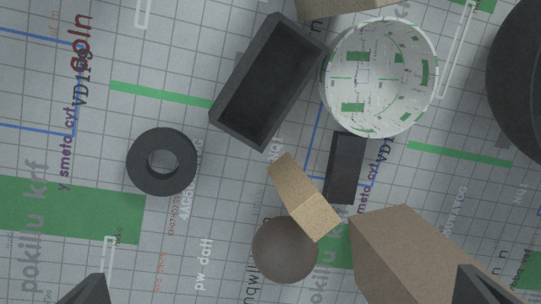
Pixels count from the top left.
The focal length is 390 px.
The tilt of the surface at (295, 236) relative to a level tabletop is 51°.
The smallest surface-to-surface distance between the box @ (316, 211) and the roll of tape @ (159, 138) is 7.5 cm.
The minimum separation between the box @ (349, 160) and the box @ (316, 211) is 2.2 cm.
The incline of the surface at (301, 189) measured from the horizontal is 90°.
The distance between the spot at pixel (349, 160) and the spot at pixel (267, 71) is 13.0 cm.
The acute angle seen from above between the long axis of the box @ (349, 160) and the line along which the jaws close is 80°.
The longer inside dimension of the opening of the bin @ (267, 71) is 10.4 cm.
